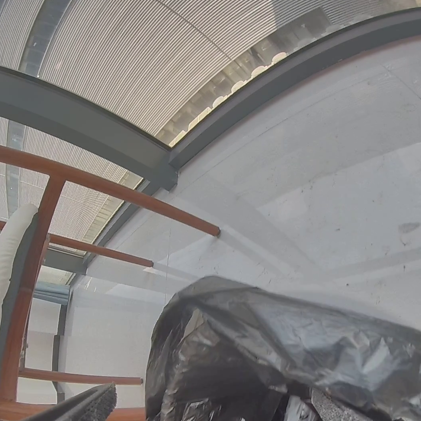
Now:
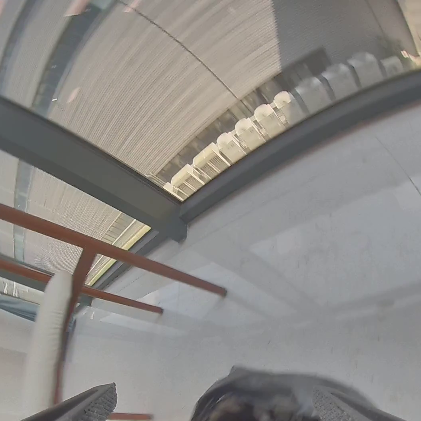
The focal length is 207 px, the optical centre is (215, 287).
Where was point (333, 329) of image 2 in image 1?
[348, 260]
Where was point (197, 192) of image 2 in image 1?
[187, 135]
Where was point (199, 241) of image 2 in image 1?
[189, 186]
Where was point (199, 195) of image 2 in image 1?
[189, 138]
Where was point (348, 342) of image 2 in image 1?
[366, 275]
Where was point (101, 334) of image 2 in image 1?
[95, 301]
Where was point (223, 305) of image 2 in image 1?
[216, 247]
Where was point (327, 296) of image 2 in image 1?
[338, 221]
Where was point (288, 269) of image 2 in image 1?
[289, 197]
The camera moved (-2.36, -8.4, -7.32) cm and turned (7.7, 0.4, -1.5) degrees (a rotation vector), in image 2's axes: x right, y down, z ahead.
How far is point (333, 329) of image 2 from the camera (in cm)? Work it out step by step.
Match in image 1: (348, 260)
Lens distortion: too large to triangulate
Estimated depth ~ 38.4 cm
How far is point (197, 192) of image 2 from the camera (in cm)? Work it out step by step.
Match in image 1: (187, 135)
Lens distortion: too large to triangulate
Estimated depth ~ 86.8 cm
